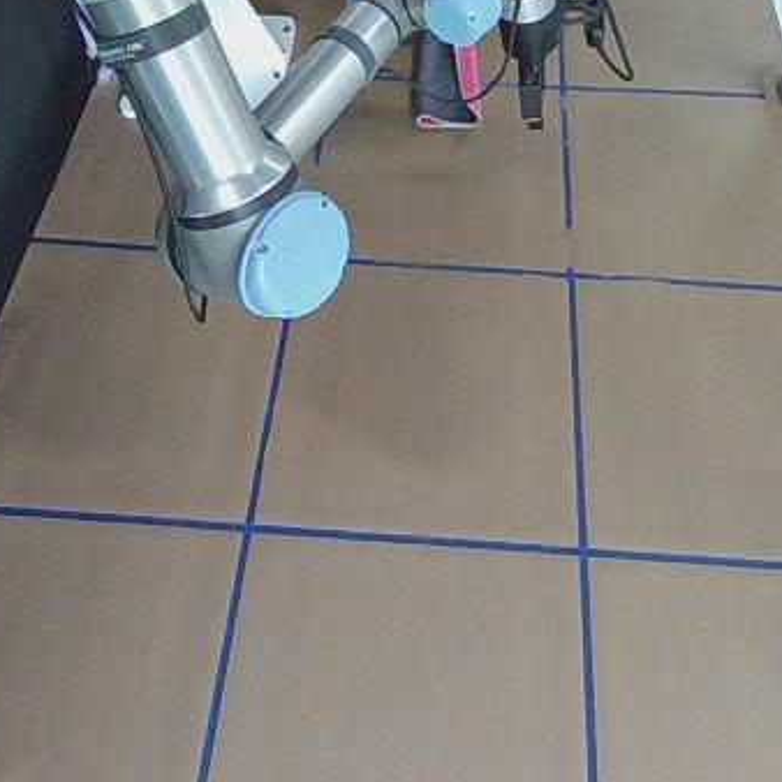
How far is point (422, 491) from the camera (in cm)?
104.9
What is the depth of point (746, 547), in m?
1.011
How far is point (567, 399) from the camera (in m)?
1.123
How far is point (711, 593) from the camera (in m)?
0.979
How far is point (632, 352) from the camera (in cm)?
116.8
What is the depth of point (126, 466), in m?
1.068
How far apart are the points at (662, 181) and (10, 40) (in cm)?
104.3
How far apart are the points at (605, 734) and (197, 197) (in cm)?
68.9
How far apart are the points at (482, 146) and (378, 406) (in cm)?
49.8
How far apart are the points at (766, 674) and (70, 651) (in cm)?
76.4
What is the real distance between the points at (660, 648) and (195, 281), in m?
0.644
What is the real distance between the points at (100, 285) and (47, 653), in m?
0.498
